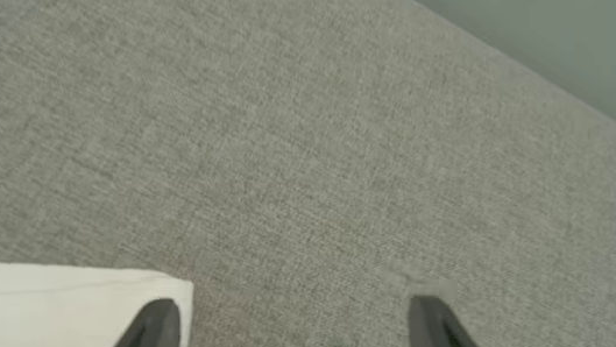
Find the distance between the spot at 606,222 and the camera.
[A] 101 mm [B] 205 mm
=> B
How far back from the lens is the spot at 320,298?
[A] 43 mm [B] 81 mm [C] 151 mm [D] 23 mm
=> C
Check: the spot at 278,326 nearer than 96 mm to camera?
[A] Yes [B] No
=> B
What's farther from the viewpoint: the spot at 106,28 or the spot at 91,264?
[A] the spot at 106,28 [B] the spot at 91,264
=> A
